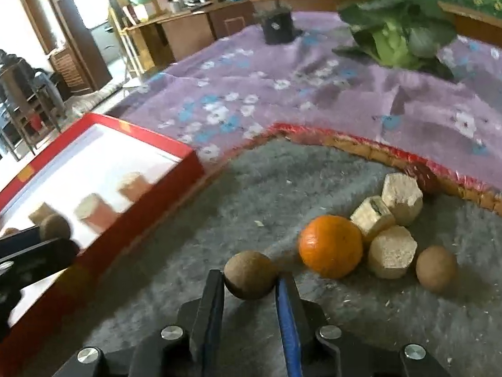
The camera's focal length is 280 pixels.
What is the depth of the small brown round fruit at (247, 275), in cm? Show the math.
Actual size ~ 2.3 cm
Edges: (224, 275), (277, 275)
Size in the image = 277 - 224 = 53 px
Distance = focal length * actual size / size in the image = 280 * 2.3 / 53 = 12.2 cm
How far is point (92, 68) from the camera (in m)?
2.898
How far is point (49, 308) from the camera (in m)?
0.153
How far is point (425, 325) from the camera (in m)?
0.112
